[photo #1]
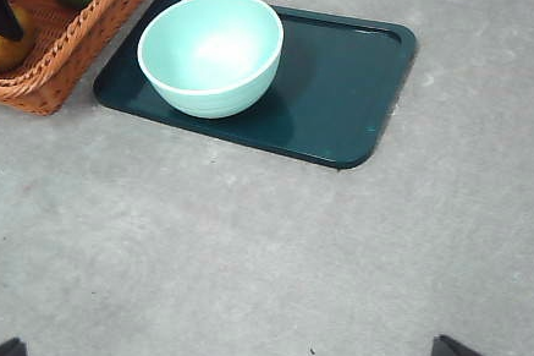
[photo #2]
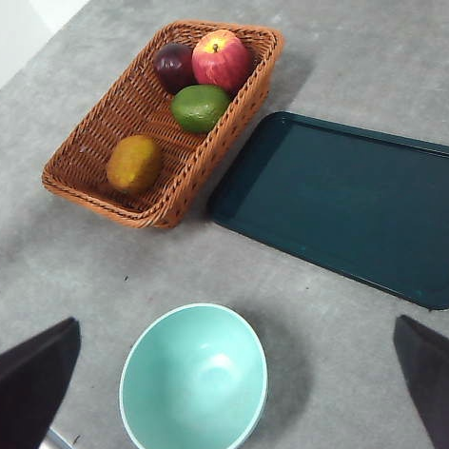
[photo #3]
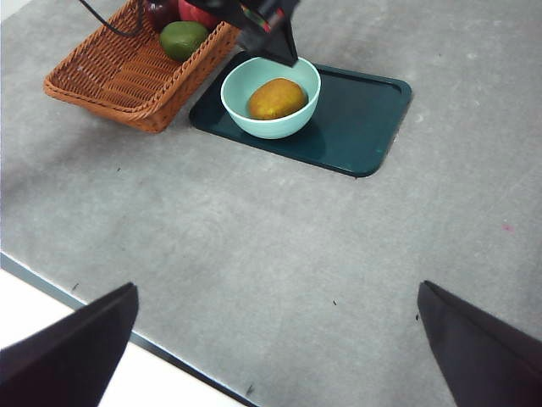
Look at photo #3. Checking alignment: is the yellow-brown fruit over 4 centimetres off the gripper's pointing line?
nope
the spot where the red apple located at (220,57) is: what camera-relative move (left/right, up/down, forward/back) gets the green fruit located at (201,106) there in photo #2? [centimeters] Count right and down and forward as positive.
(2.1, -5.6, 0.4)
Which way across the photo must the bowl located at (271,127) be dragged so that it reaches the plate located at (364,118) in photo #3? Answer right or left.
right
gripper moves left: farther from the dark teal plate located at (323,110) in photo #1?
yep
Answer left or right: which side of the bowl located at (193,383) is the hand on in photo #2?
right
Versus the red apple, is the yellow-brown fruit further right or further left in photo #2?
left
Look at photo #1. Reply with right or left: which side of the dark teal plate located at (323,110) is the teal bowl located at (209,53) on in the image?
left
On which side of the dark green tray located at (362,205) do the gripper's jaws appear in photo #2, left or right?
left
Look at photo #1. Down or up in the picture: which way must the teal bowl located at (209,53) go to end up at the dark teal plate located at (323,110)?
down
